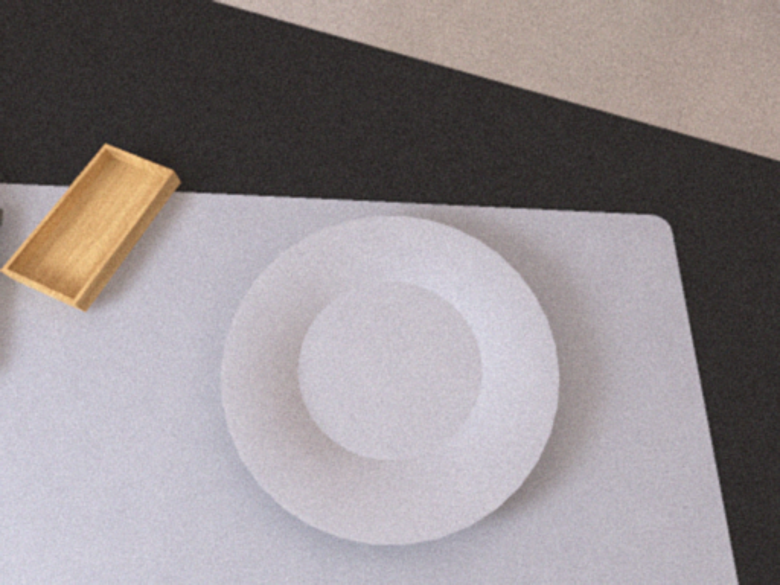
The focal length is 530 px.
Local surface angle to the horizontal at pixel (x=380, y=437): 0 degrees
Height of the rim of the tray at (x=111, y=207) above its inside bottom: 0.9 centimetres
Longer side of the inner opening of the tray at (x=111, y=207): 9.4 centimetres
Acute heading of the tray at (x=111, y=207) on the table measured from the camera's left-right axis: 66 degrees
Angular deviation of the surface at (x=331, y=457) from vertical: 66 degrees
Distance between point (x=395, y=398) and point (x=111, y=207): 21.2 centimetres
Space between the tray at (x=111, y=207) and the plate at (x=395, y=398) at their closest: 8.4 centimetres
